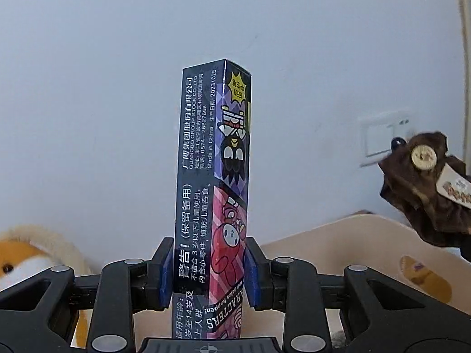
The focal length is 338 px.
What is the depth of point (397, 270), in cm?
31.2
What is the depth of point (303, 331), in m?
0.064
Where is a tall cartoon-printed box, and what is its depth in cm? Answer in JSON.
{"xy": [213, 194], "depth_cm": 12.1}
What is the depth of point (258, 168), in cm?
50.2
